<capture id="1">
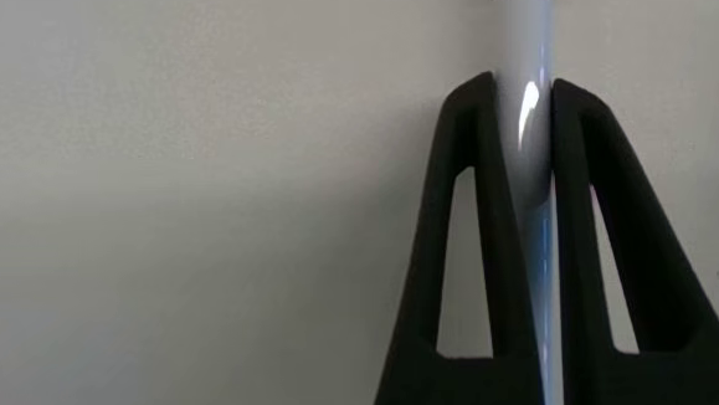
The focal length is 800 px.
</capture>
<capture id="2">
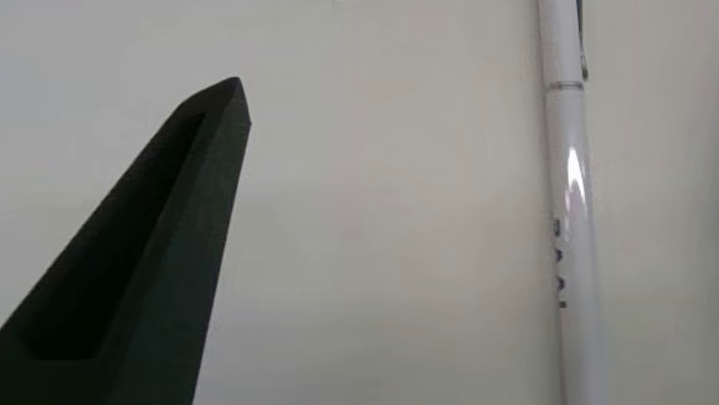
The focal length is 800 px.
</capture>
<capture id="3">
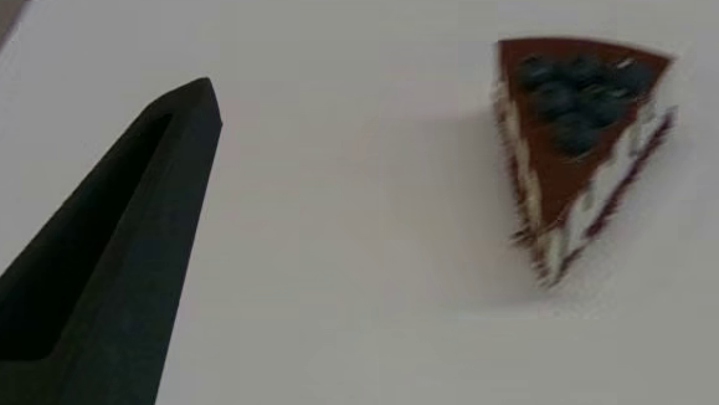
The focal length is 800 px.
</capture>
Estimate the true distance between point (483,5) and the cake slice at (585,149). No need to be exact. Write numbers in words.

fourteen centimetres

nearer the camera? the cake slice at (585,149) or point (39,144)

the cake slice at (585,149)

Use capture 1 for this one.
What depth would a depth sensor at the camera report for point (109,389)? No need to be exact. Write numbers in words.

thirteen centimetres

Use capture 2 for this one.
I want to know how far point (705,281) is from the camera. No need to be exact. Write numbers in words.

eighteen centimetres

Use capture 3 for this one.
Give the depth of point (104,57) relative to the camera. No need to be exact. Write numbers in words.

forty-one centimetres

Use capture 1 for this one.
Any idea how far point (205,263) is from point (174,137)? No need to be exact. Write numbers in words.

two centimetres

